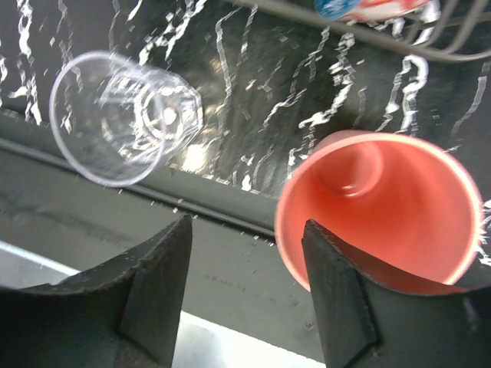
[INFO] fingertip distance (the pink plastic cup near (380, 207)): 4.8 in
